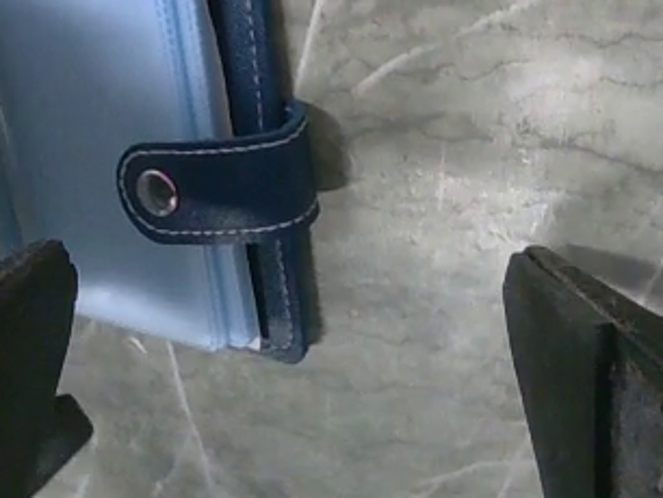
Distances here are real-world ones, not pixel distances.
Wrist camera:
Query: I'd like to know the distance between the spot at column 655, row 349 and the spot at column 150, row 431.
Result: 18 centimetres or so.
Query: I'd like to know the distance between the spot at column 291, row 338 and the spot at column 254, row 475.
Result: 6 centimetres or so.
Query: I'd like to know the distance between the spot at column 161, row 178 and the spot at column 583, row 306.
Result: 9 centimetres or so.
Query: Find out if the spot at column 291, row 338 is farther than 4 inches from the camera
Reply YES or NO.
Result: YES
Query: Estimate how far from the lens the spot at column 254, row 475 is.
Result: About 23 centimetres from the camera.
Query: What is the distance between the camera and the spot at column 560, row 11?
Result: Somewhere near 14 centimetres.
